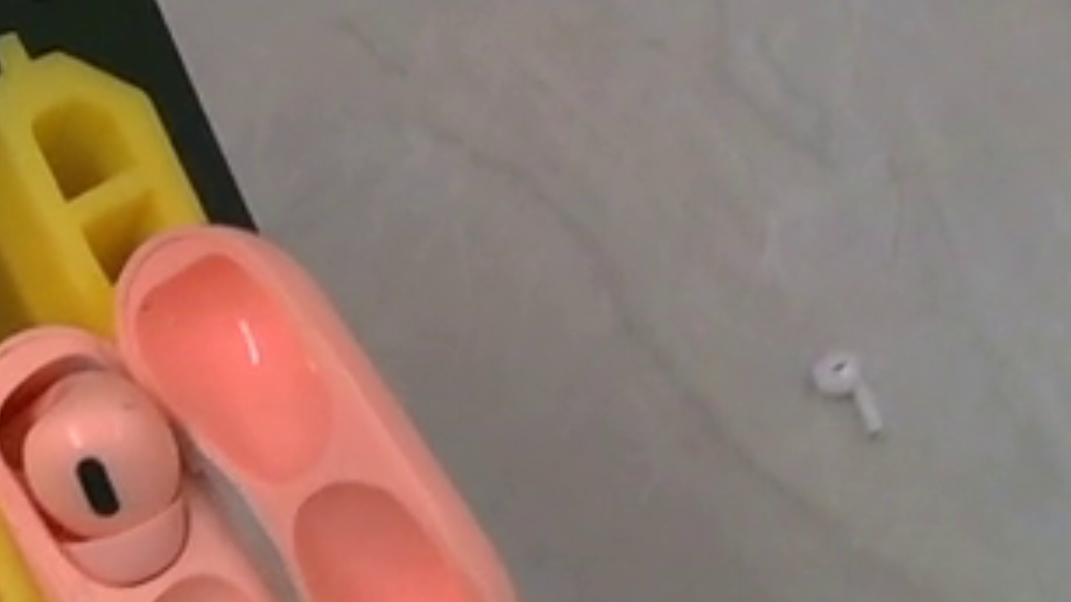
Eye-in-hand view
Would nudging the white earbud @ x=834, y=376 rightward in the camera's view give it more room from the coral-pink earbud @ x=96, y=460? -> yes
In the camera image, which one lacks the other on its right side: the coral-pink earbud @ x=96, y=460 or the white earbud @ x=834, y=376? -> the white earbud
Would `dist(the white earbud @ x=834, y=376) > dist(the coral-pink earbud @ x=96, y=460)` evaluate to true, with dist measured from the camera? -> yes
If the two were slid sideways, each keeping its distance from the camera, until they overlapped in the picture, which of the white earbud @ x=834, y=376 or the coral-pink earbud @ x=96, y=460 would be partly hidden? -> the white earbud
